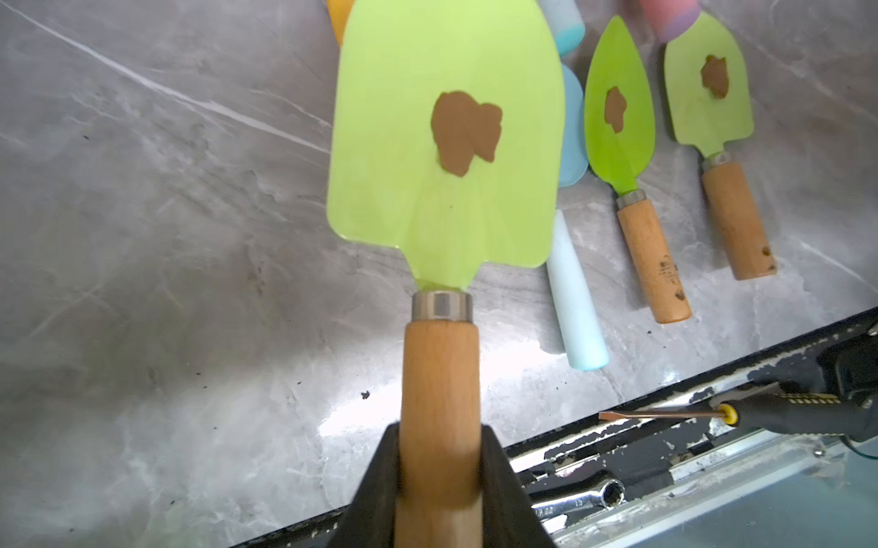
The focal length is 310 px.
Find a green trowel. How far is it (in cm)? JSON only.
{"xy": [620, 117], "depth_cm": 22.8}
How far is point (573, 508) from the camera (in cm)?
22.4
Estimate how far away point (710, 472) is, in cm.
24.1
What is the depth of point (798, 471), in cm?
25.0
